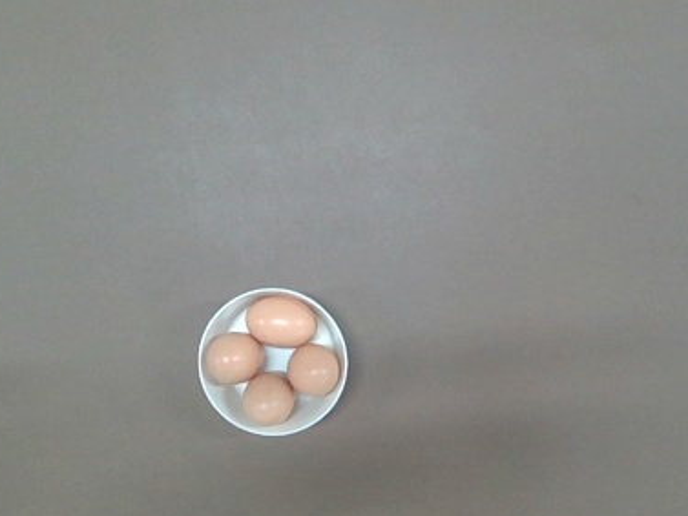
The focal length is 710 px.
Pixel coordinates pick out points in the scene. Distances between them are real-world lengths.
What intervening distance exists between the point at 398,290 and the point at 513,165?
143mm

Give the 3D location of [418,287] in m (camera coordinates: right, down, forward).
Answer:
(0.064, 0.026, 0.601)

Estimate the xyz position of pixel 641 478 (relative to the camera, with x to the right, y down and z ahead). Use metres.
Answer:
(0.260, 0.193, 0.598)

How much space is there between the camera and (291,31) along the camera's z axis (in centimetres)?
59.8

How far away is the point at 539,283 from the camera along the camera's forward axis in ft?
1.961

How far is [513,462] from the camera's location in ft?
1.973

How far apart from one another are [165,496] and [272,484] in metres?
0.096

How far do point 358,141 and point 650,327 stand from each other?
29.5 centimetres

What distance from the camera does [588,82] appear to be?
0.593 m

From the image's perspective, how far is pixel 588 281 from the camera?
1.958 ft

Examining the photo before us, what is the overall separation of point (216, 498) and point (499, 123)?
0.405m

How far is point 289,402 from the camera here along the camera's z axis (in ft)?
1.846

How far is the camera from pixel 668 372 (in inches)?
23.48

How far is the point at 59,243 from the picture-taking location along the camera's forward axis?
0.609 meters

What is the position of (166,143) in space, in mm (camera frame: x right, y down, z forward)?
(-148, -96, 604)

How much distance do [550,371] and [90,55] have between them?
0.471 meters

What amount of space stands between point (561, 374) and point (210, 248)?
31.9 cm

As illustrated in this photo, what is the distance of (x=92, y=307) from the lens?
61.0cm
